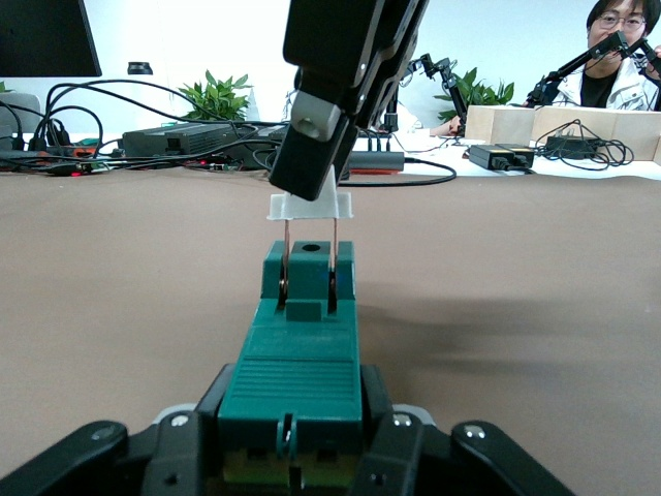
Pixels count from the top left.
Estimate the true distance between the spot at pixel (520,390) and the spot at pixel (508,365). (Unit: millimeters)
Approximately 17 mm
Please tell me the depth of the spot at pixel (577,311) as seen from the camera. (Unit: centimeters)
Approximately 23.5 cm
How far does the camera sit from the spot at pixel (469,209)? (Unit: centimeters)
Approximately 44.3 cm
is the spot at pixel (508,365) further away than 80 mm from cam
Yes
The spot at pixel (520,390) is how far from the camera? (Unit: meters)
Approximately 0.173 m
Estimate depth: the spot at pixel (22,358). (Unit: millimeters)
Approximately 192 mm
